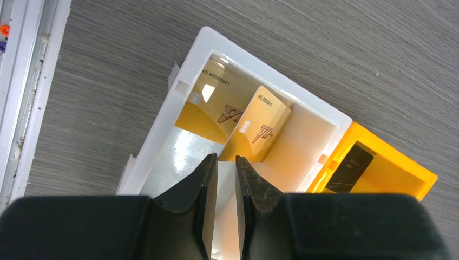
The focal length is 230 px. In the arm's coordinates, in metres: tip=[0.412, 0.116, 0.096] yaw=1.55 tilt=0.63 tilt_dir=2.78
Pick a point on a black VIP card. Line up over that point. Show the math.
Black VIP card: at (353, 166)
Going straight down, the gripper lands at: (212, 138)
Offset right in the picture ~ 0.153 m
Offset up in the picture ~ -0.046 m
Picture right, in the arm's axes = (cos(yaw), sin(yaw)) = (cos(1.55), sin(1.55)) = (0.021, 1.000)
Picture up, in the arm's axes = (-sin(yaw), cos(yaw)) = (-1.000, 0.021)
Move = offset right * picture right + offset up * picture up = 0.153 * (0.021, 1.000) + (-0.046) * (-1.000, 0.021) = (0.049, 0.152) m
New position = tip + move = (0.412, 0.116) + (0.049, 0.152) = (0.461, 0.268) m
Length of the move = sqrt(0.049**2 + 0.152**2) = 0.160 m
Lined up already (within 0.02 m)? 0.160 >= 0.02, so no
